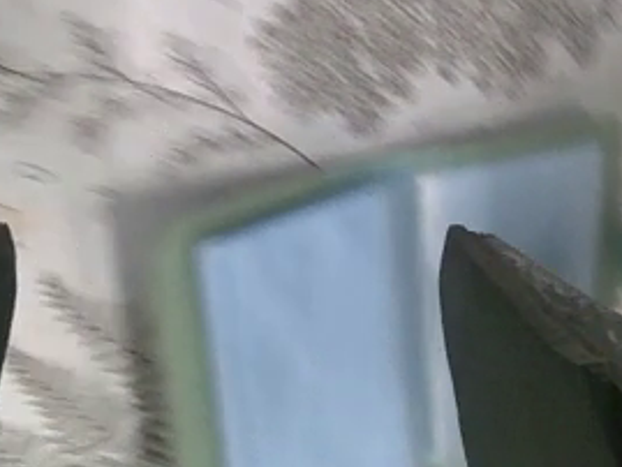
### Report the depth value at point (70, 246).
It's roughly 25.5 centimeters from the lens.

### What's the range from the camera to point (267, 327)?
It's roughly 27.7 centimeters from the lens.

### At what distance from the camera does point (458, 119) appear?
Around 29.5 centimeters.

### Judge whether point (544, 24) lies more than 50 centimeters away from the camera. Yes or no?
no

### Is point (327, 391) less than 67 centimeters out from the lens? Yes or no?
yes

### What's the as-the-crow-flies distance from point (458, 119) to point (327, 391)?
8.8 centimeters or so.

